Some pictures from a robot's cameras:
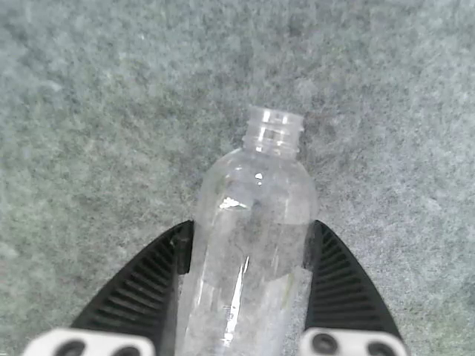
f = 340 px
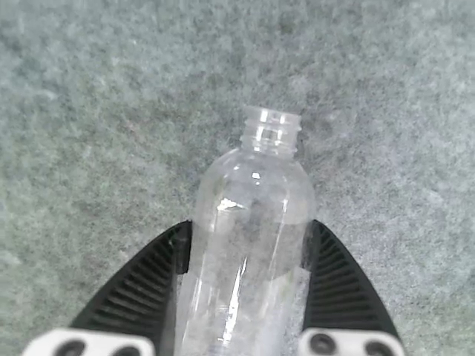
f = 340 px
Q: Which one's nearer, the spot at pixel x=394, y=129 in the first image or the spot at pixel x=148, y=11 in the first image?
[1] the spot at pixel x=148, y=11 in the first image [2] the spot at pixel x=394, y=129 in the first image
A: 1
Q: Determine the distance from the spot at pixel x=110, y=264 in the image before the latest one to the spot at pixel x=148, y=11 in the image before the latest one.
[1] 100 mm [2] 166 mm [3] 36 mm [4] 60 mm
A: 1
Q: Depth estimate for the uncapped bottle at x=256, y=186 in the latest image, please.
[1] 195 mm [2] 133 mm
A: 2
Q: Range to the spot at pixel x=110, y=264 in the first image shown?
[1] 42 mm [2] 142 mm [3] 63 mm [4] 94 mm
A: 2
